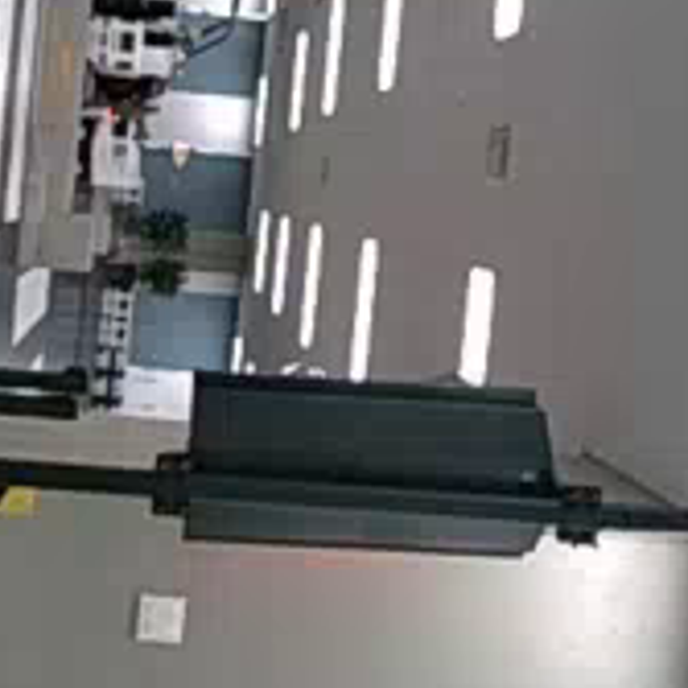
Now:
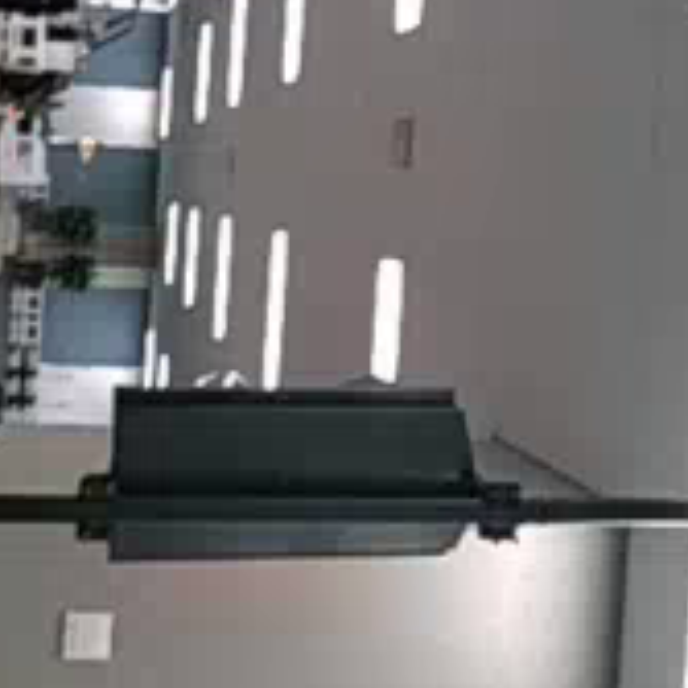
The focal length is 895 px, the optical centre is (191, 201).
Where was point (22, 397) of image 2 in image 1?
[109, 397]
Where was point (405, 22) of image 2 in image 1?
[505, 29]
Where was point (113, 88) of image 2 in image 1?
[209, 95]
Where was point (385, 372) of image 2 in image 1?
[470, 378]
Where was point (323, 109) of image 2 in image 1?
[418, 117]
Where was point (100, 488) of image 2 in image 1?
[176, 465]
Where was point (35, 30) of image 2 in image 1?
[133, 35]
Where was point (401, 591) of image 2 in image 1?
[478, 598]
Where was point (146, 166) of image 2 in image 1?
[239, 174]
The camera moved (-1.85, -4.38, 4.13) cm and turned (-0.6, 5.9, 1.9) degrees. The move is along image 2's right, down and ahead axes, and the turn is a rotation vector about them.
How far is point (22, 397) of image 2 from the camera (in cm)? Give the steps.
Match in image 1: (109, 397)
Lens distortion: small
Corrected for the turn = (109, 397) rotated by (0.6, -5.9, -1.9) degrees = (22, 394)
Shift in y = 394 - 397 = -3 px, too small to triangulate
Estimated depth ≈ 1134.6 cm
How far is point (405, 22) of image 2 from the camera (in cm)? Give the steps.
Match in image 1: (505, 29)
Lens distortion: small
Corrected for the turn = (505, 29) rotated by (0.6, -5.9, -1.9) degrees = (400, 16)
Shift in y = 16 - 22 = -6 px, too small to triangulate
Estimated depth ≈ 447.4 cm
